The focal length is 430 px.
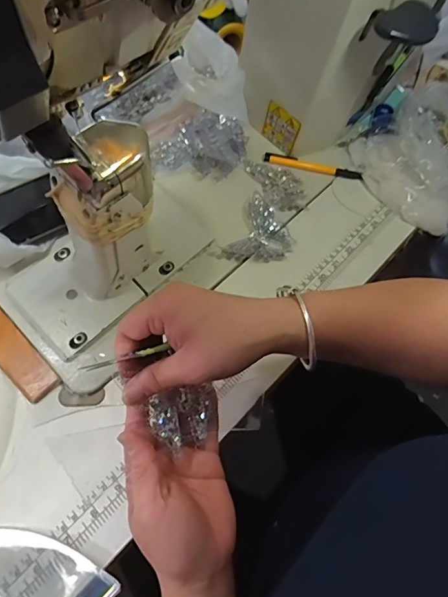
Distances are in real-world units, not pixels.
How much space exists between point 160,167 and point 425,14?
0.303 metres

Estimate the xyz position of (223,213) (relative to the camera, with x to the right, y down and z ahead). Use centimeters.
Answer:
(0.0, -10.1, 49.5)

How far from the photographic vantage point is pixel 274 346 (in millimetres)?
294

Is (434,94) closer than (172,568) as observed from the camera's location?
No

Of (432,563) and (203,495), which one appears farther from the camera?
(203,495)

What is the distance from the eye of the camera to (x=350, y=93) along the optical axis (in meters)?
0.465

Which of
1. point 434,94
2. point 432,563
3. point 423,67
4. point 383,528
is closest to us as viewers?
point 432,563

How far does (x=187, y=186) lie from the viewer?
1.644 feet

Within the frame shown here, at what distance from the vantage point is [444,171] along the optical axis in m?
0.461

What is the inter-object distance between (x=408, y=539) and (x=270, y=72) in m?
0.438

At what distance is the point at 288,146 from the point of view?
52.3 centimetres

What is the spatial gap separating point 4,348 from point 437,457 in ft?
1.237

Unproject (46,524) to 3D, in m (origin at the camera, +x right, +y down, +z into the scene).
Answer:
(-0.143, 0.181, 0.362)

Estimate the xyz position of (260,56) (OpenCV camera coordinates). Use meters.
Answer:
(0.040, -0.266, 0.448)

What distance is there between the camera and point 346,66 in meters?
0.418

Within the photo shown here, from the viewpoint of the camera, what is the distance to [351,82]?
1.471ft

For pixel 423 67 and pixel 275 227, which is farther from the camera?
pixel 423 67

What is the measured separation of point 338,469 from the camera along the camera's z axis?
54.9 centimetres

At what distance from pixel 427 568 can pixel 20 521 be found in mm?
302

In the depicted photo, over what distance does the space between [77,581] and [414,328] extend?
1.025 feet

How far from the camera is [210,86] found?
0.413 metres

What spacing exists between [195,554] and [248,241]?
0.981ft

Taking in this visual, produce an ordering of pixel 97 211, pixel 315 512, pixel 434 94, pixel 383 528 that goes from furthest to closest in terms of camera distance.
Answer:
pixel 315 512, pixel 434 94, pixel 97 211, pixel 383 528
